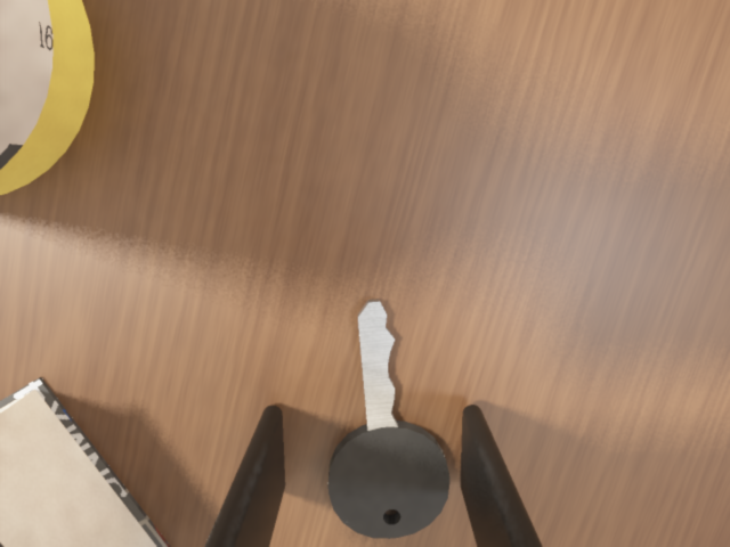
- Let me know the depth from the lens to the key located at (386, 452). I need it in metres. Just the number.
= 0.116
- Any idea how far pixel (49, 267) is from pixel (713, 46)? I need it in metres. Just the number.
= 0.142
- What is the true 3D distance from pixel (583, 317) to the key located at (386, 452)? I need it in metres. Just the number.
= 0.053
